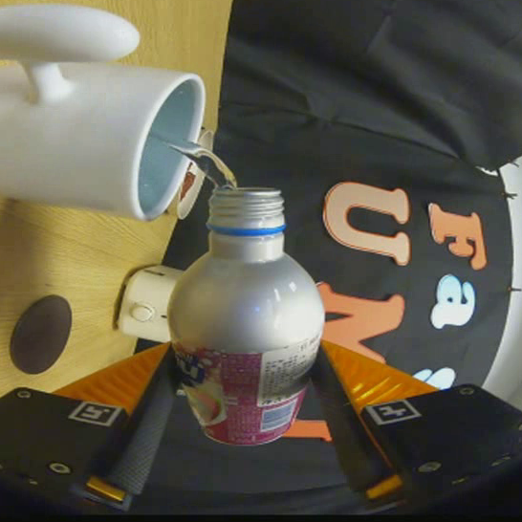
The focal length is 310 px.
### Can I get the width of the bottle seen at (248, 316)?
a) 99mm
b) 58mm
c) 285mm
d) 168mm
b

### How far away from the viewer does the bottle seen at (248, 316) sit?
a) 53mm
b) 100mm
b

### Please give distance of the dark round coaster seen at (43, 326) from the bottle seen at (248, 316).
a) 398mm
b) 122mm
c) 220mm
c

